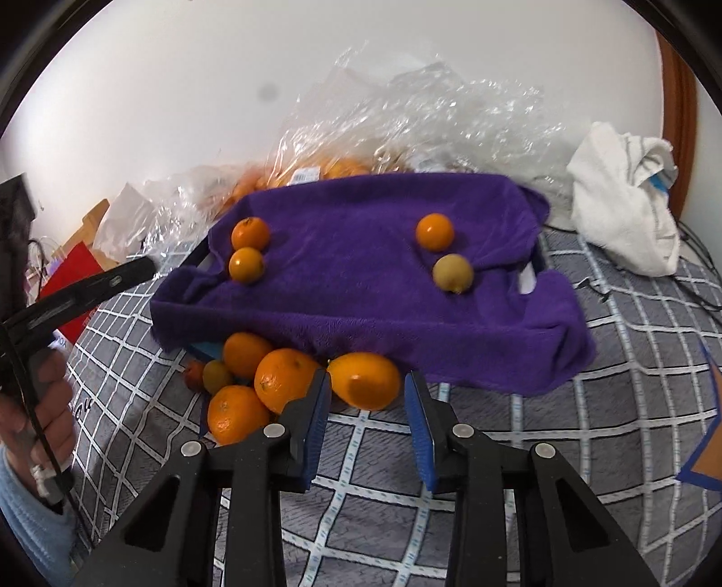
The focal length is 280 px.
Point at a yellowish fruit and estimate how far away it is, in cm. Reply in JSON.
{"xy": [452, 273], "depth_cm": 17.7}
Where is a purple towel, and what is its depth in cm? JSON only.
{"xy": [361, 280], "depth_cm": 22.0}
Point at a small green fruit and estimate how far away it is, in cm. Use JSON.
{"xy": [216, 376], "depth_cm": 16.7}
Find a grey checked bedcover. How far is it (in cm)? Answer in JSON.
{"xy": [586, 407], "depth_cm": 11.5}
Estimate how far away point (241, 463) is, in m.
0.060
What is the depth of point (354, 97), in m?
0.329
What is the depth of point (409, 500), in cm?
11.0
